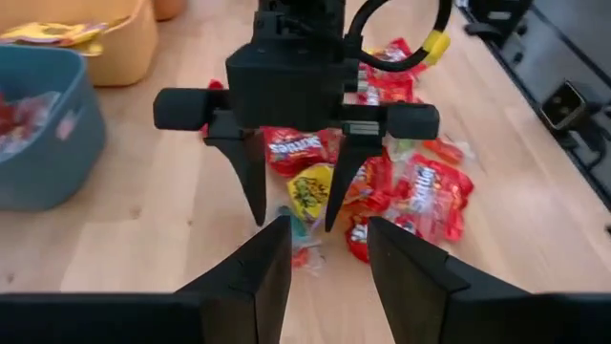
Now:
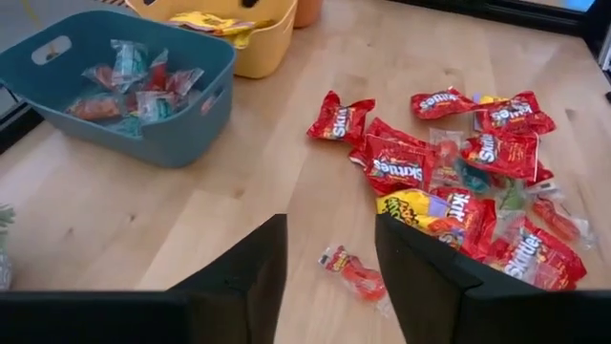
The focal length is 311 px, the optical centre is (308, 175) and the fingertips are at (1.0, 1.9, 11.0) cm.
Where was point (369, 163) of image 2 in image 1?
[267, 149]
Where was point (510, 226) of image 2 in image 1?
[406, 166]
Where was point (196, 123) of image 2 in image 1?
[56, 151]
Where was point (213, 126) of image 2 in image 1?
[86, 149]
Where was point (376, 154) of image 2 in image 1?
[271, 139]
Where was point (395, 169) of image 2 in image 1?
[293, 146]
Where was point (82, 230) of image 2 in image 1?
out of view
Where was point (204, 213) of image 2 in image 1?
[102, 245]
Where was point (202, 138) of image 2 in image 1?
[74, 165]
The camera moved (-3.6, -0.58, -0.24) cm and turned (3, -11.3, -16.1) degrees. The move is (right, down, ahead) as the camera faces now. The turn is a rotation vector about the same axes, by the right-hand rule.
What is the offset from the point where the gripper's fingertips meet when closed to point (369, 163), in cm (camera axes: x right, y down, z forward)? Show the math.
Same point in image 1: (267, 149)
Lens distortion: small
With the camera's turn undone = (267, 149) rotated by (-3, 11.3, 16.1) degrees = (334, 164)
Shift in x = 334 − 369 = -35 px
Pixels from centre = 334 − 308 = 26 px
Depth = (focal length × move right − pixels from centre × move ahead) ÷ shift = (311 × (-3.6) − 26 × (-0.24)) ÷ (-35) = (-1119.6 − (-6.24)) ÷ (-35) = -1113.36 ÷ (-35) = 31.8 cm
Right of the camera = (x − centre x) × depth ÷ focal length = (369 − 308) × 31.8 ÷ 311 = 6.2 cm
Down from the camera = (y − centre y) × depth ÷ focal length = (163 − 175) × 31.8 ÷ 311 = -1.2 cm
Offset = (right, down, depth) − fingertips = (6.2, -1.2, 31.8) − (1.0, 1.9, 11.0) = (5.2, -3.1, 20.8) cm
Between the fingers? no
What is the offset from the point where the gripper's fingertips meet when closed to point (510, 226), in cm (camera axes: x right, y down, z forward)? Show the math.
Same point in image 1: (406, 166)
Lens distortion: small
With the camera's turn undone = (406, 166) rotated by (-3, 11.3, 16.1) degrees = (474, 221)
Shift in x = 474 − 510 = -36 px
Pixels from centre = 474 − 308 = 166 px
Depth = (focal length × move right − pixels from centre × move ahead) ÷ shift = (311 × (-3.6) − 166 × (-0.24)) ÷ (-36) = (-1119.6 − (-39.84)) ÷ (-36) = -1079.76 ÷ (-36) = 30.0 cm
Right of the camera ≈ 19.8 cm
Down from the camera ≈ 5.1 cm
Offset = (right, down, depth) − fingertips = (19.8, 5.1, 30.0) − (1.0, 1.9, 11.0) = (18.8, 3.2, 19.0) cm
Between the fingers? no
